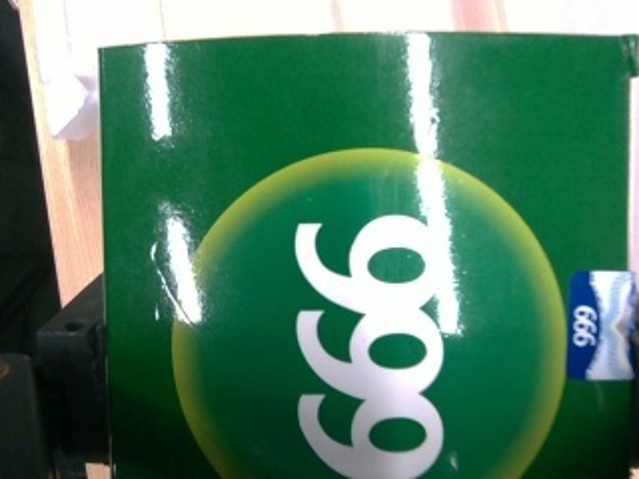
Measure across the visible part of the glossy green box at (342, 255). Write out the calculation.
True size ≈ 7.9 cm
Opposite edges: (106, 255), (626, 255)
Size in pixels = 626 - 106 = 520 px
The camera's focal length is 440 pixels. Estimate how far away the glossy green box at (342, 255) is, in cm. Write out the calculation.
Distance = focal length × true size / size in pixels = 440 × 7.9 / 520 = 6.7 cm
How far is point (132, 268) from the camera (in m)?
0.066
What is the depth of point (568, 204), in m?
0.064
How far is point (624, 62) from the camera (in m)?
0.063
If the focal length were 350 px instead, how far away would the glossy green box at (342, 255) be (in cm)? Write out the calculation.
Distance = focal length × true size / size in pixels = 350 × 7.9 / 520 = 5.3 cm
